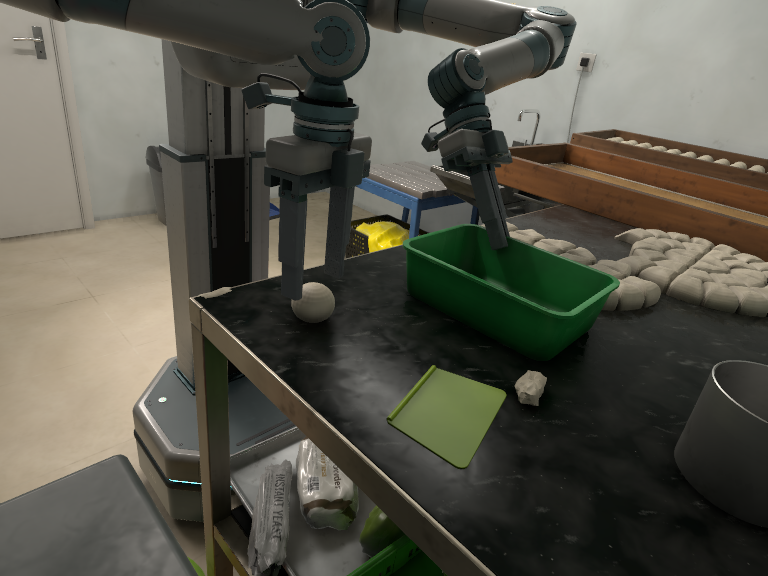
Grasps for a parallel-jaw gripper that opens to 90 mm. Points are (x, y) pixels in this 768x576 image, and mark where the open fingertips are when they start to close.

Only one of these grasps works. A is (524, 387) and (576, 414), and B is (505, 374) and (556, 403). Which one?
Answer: B

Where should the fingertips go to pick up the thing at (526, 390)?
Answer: [[505, 383], [551, 401]]

